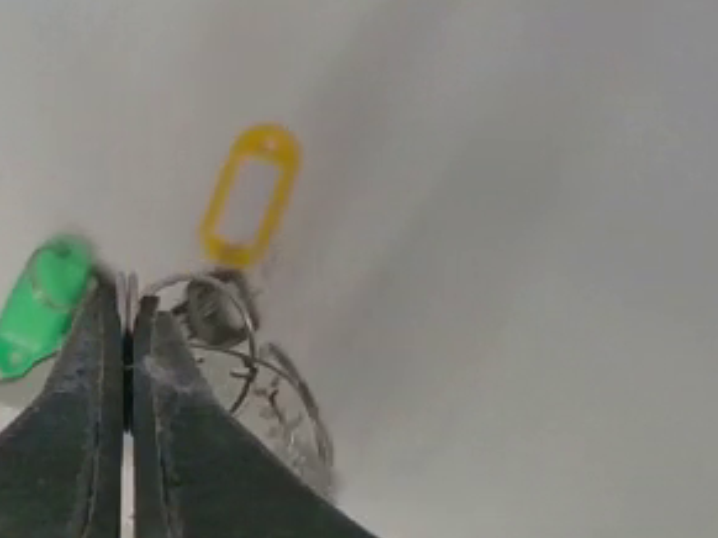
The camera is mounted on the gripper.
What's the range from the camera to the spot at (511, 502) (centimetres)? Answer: ~33.6 cm
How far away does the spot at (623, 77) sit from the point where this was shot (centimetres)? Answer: ~36.5 cm
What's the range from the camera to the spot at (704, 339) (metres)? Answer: ~0.349 m
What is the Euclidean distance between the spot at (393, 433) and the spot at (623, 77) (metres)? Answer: ~0.137 m
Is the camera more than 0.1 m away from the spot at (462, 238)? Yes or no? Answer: Yes
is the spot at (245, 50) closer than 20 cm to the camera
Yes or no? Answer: No
